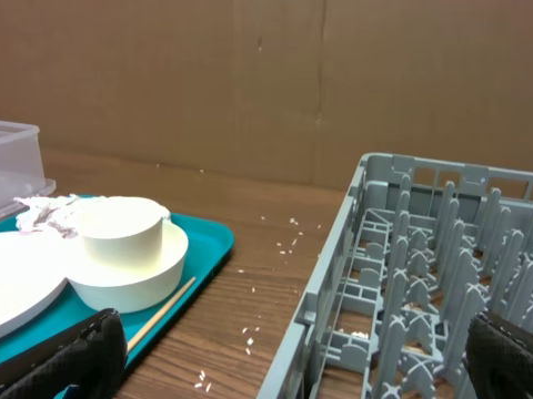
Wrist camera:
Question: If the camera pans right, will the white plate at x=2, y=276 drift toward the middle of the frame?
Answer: no

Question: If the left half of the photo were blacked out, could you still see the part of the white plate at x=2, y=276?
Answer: no

